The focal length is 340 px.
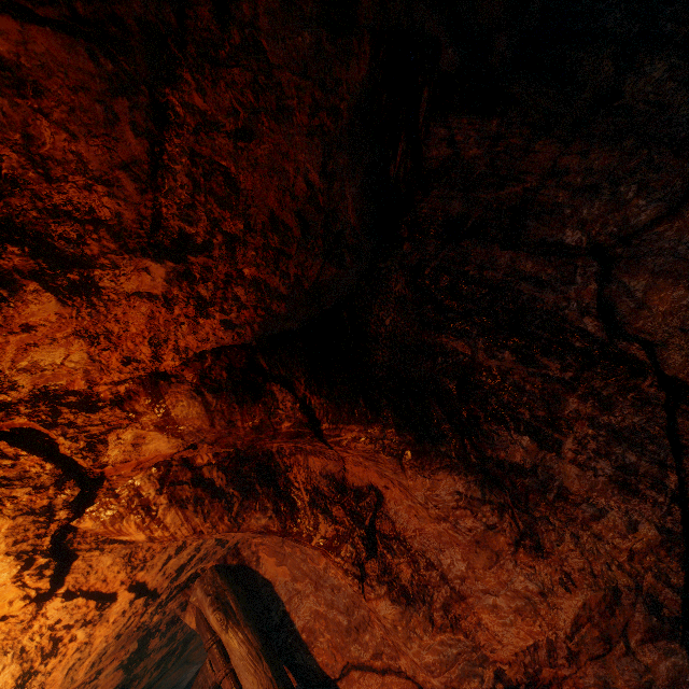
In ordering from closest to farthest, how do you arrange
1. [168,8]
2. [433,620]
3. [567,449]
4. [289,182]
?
[168,8] → [289,182] → [567,449] → [433,620]

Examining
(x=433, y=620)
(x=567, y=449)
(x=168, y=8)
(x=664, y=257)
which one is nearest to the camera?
(x=168, y=8)

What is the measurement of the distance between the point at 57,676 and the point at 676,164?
205 inches

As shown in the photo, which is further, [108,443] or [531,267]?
[531,267]

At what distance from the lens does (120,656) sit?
3391mm

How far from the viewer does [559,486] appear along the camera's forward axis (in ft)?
7.00

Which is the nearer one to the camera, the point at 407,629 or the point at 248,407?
the point at 248,407

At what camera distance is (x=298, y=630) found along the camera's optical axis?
11.1ft

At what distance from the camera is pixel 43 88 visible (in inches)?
38.4

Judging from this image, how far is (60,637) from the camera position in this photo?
96.5 inches

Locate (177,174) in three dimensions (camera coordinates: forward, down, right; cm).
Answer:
(134, -66, -65)

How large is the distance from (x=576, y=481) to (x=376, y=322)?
1.57 metres

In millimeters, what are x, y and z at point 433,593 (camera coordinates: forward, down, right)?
(2459, 1779, 634)

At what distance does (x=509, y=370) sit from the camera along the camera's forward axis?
2299mm

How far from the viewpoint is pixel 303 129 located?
1565mm

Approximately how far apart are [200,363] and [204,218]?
2.36 feet

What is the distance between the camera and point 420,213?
2.31m

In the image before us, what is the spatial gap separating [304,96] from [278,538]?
357 centimetres

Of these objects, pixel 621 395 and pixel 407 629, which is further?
pixel 407 629

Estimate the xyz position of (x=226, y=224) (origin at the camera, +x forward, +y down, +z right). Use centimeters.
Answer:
(153, -53, -52)

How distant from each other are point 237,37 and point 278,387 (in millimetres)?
1572

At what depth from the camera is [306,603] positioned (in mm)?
3396

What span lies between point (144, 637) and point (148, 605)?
849mm
